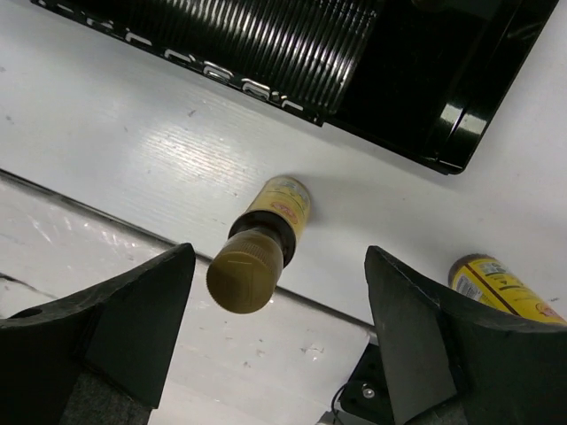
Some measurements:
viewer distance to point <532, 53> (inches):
9.5
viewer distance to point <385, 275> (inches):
4.5
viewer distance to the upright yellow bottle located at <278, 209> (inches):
7.6
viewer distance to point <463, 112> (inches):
8.8
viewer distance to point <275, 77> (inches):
8.5
